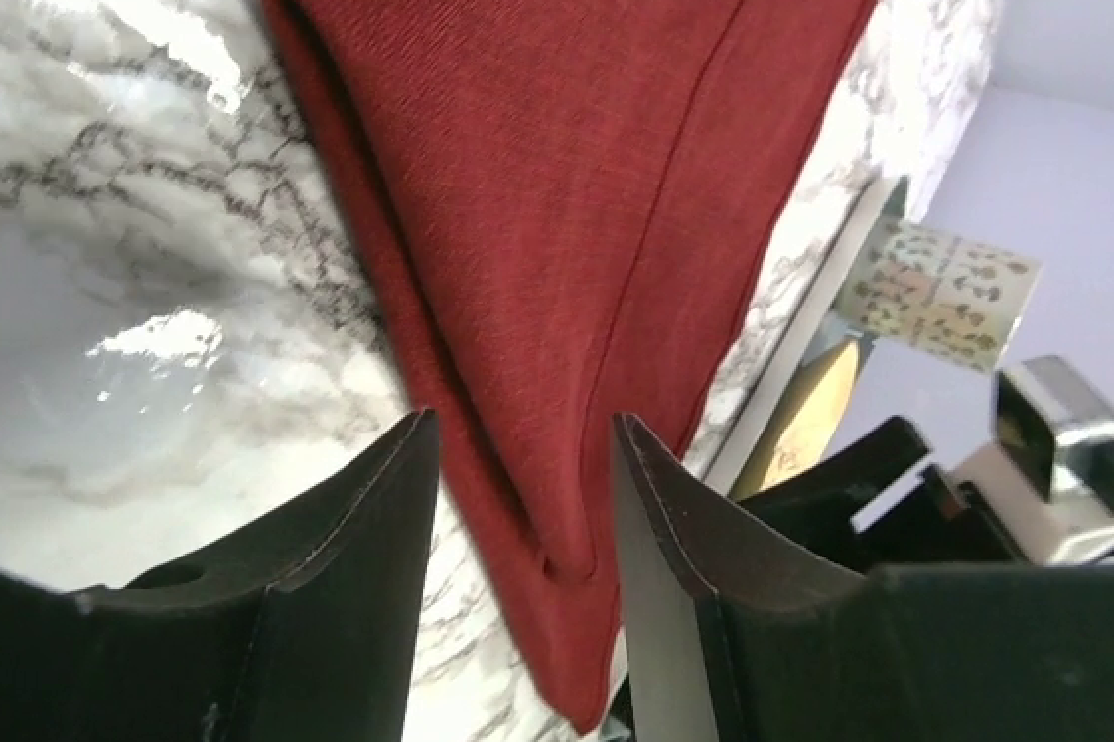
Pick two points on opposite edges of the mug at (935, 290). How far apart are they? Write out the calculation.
Actual size ≈ 8.2 cm
Edges: (916, 346), (954, 235)
Apparent size = √((954 - 916)² + (346 - 235)²) = 117 px
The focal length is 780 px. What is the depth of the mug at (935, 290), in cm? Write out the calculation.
Depth = focal length · actual size / apparent size = 780 · 8.2 / 117 = 54.7 cm
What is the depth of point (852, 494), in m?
0.328
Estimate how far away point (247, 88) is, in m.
0.132
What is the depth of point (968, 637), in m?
0.032
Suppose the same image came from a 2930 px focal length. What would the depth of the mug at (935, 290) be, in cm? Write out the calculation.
Depth = focal length · actual size / apparent size = 2930 · 8.2 / 117 = 205.4 cm
